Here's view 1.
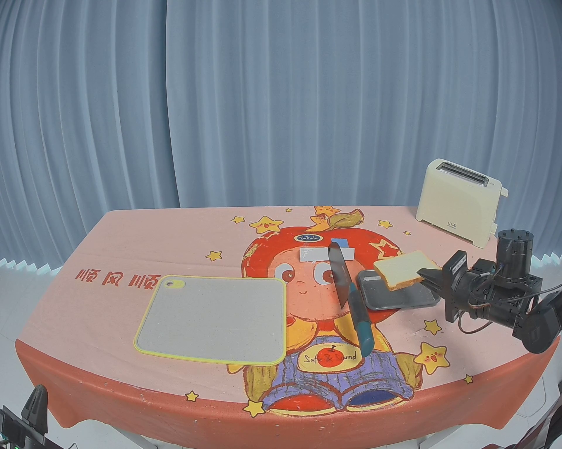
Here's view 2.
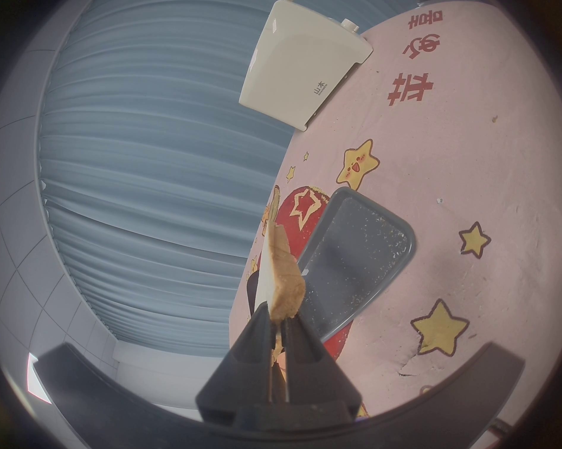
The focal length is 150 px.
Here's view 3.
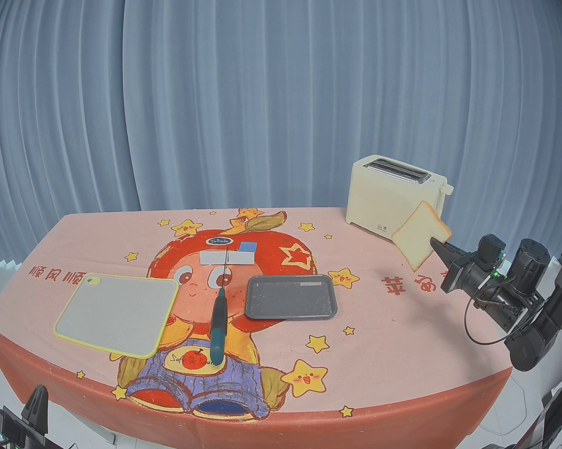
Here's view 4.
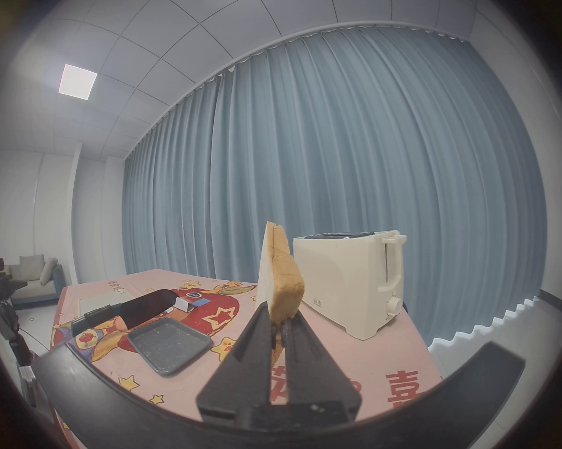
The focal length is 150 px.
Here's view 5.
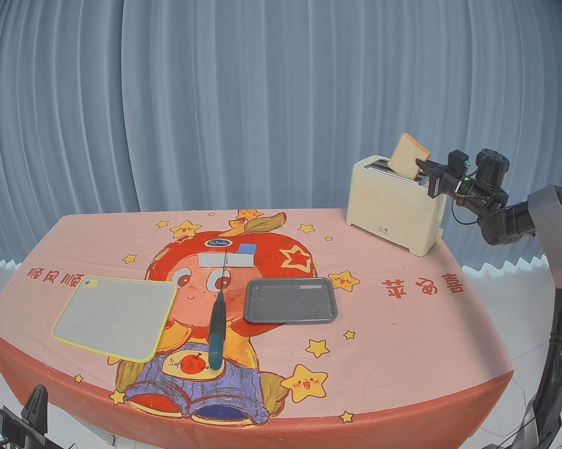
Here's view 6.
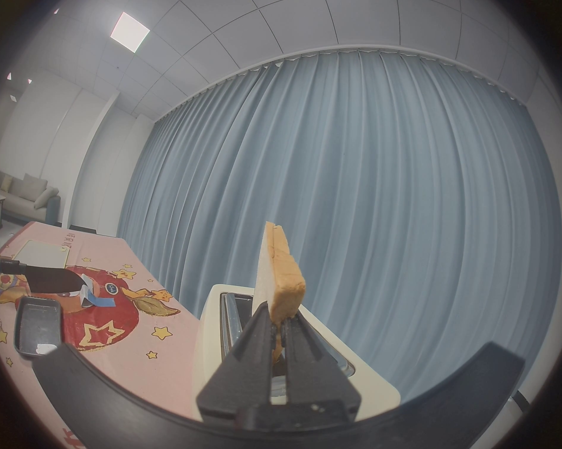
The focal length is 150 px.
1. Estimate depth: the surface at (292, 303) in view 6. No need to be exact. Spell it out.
Six centimetres.
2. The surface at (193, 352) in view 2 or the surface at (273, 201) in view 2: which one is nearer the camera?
The surface at (273, 201) in view 2.
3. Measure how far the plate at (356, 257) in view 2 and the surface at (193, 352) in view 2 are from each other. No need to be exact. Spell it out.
Three hundred seventy-six centimetres.
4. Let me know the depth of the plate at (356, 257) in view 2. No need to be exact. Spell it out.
Thirteen centimetres.
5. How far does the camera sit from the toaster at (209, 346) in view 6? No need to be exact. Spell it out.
Nine centimetres.
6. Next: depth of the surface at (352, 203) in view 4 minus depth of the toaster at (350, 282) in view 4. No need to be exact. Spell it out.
Sixty-three centimetres.
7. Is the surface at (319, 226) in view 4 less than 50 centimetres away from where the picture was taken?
No.
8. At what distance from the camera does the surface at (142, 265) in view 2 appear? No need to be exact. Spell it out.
One hundred centimetres.
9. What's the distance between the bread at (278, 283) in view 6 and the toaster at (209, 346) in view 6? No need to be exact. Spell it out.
Nine centimetres.
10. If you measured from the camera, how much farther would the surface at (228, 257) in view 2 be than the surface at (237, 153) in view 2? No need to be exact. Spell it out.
Thirty-three centimetres.
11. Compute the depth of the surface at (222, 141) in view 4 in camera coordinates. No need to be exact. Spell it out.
One hundred twenty centimetres.
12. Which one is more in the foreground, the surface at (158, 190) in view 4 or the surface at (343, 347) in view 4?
The surface at (343, 347) in view 4.
